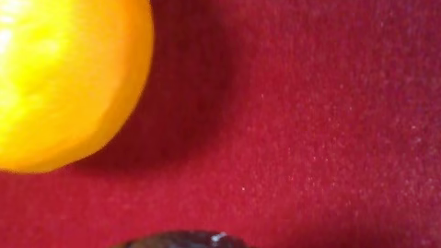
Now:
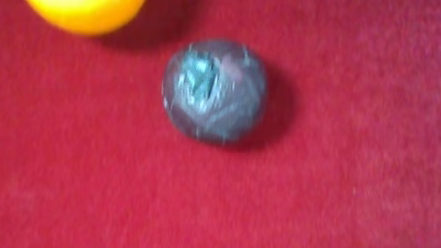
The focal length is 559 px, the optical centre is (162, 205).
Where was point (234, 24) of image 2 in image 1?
[279, 143]
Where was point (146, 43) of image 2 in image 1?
[133, 163]
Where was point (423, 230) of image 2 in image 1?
out of view
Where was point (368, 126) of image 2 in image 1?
out of view
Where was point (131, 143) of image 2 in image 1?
out of view
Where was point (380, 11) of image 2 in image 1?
out of view
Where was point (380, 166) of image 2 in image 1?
out of view
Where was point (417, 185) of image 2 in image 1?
out of view
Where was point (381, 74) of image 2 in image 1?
out of view
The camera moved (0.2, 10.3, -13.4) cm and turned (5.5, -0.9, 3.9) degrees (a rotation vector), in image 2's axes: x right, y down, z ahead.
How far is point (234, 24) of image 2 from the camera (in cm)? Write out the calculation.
Match in image 1: (279, 143)
Lens distortion: small
With the camera's turn undone = (279, 143) rotated by (-5.5, 0.9, -3.9) degrees = (285, 189)
Parallax in y = 189 - 24 = 165 px
Pixels from centre = 189 - 205 = -16 px
Depth = (focal length * move down - pixels from centre * move ahead) / parallax = (559 * 10.3 - (-16) * (-13.4)) / 165 = (5757.7 - 214.4) / 165 = 5543.3 / 165 = 33.6 cm
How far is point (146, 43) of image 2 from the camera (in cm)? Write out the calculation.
Match in image 1: (133, 163)
Lens distortion: small
With the camera's turn undone = (133, 163) rotated by (-5.5, 0.9, -3.9) degrees = (141, 218)
Parallax in y = 218 - 43 = 175 px
Pixels from centre = 218 - 205 = 13 px
Depth = (focal length * move down - pixels from centre * move ahead) / parallax = (559 * 10.3 - 13 * (-13.4)) / 175 = (5757.7 - (-174.2)) / 175 = 5931.9 / 175 = 33.9 cm
